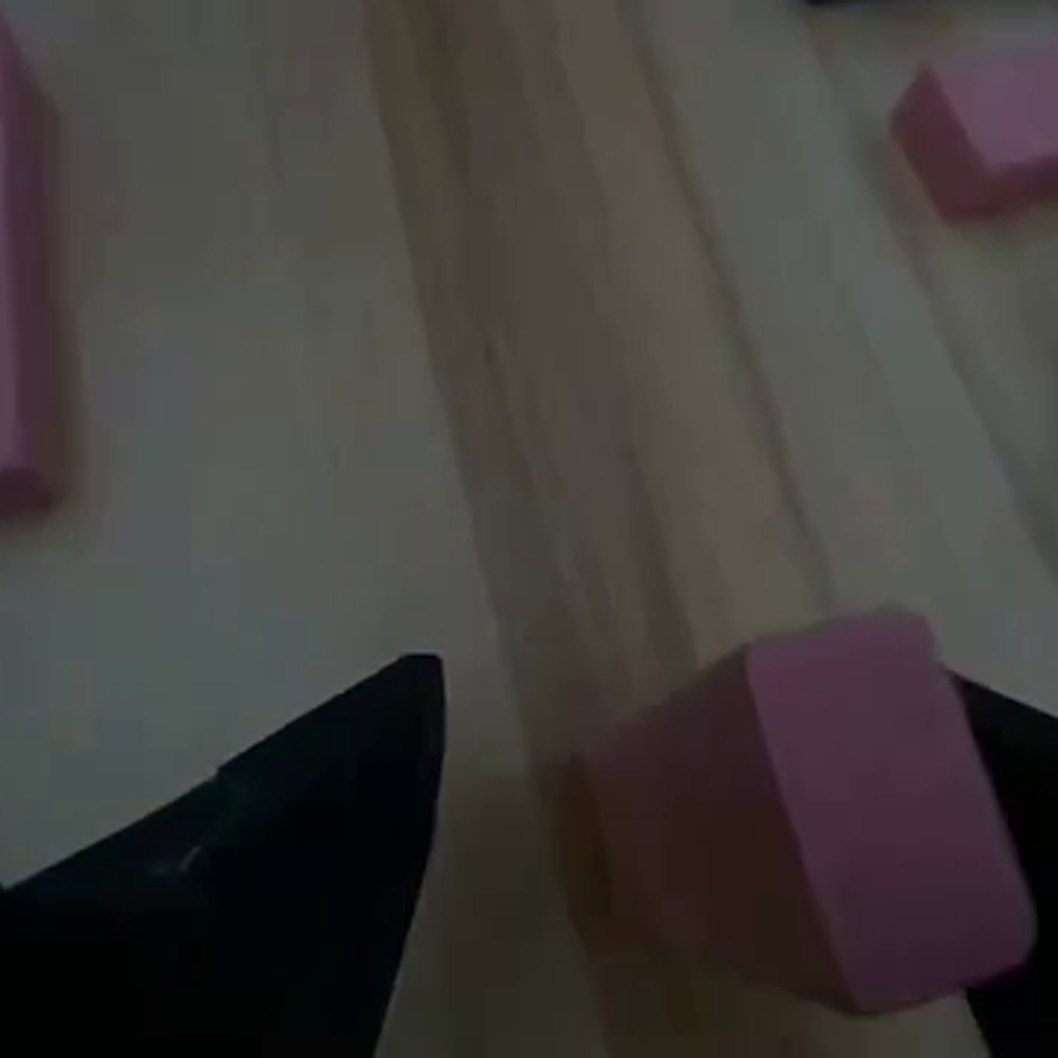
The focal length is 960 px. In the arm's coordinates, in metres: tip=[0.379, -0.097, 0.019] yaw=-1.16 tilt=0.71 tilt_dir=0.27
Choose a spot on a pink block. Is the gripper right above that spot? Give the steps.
Pink block: pixel (803, 809)
Spot straight below the gripper: (628, 730)
Gap right in the image ≈ 0.000 m
Gap up in the image ≈ -0.015 m
Image right, in the arm's axes = (cos(yaw), sin(yaw)) = (cos(-1.16), sin(-1.16)) = (0.399, -0.917)
Image up, in the arm's axes = (-sin(yaw), cos(yaw)) = (0.917, 0.399)
Move = gap right · image right + gap up · image up = 0.000 · (0.399, -0.917) + (-0.015) · (0.917, 0.399) = (-0.014, -0.006) m
Target = tip + move = (0.379, -0.097) + (-0.014, -0.006) = (0.365, -0.103) m
Distance to move = √((-0.014)² + (-0.006)²) = 0.015 m
Lined up (within 0.02 m)? 0.015 < 0.02, so yes
